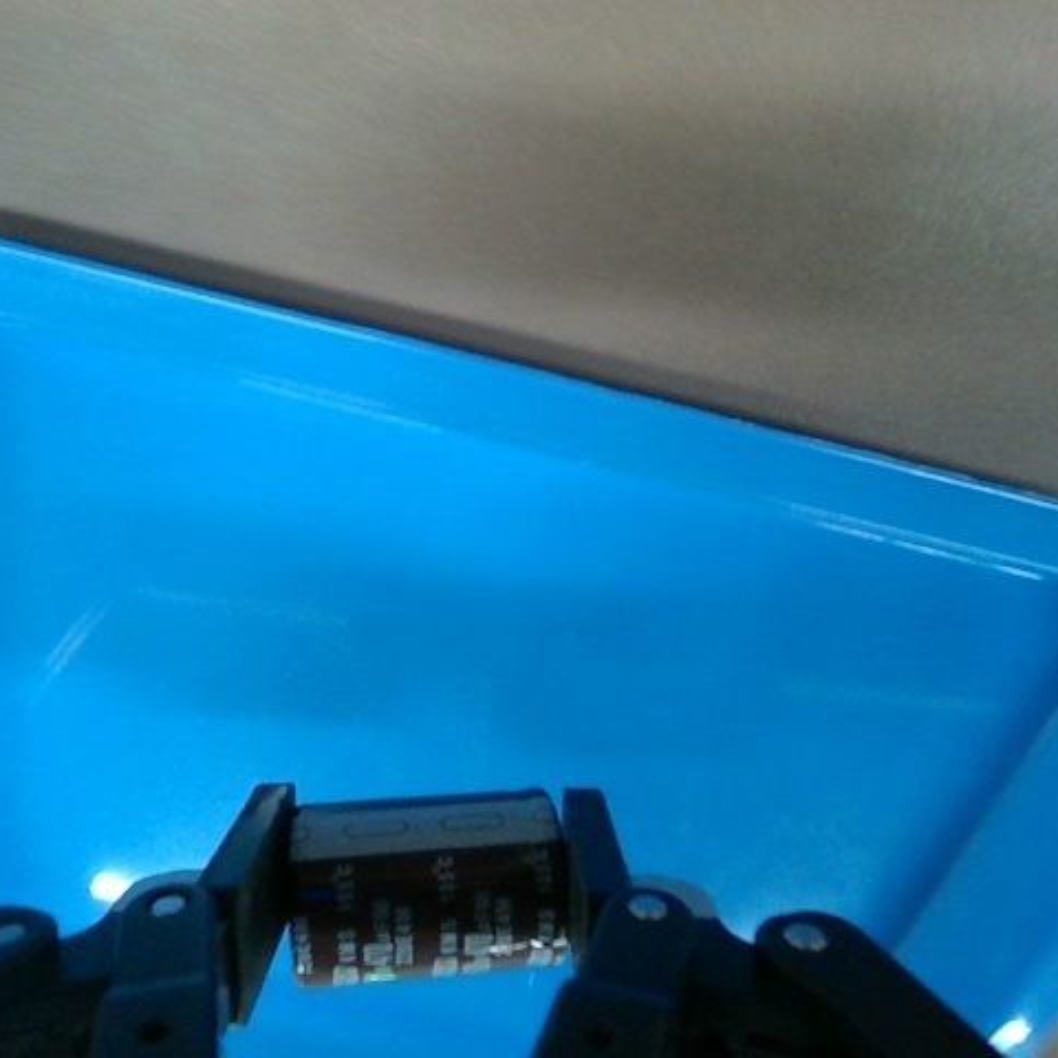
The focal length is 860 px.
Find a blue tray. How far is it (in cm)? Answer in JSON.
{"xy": [133, 549], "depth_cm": 20.4}
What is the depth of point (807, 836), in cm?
23.2
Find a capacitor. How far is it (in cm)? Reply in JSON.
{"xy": [433, 887], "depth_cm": 13.9}
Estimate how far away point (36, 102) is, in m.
0.164
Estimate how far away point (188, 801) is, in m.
0.238
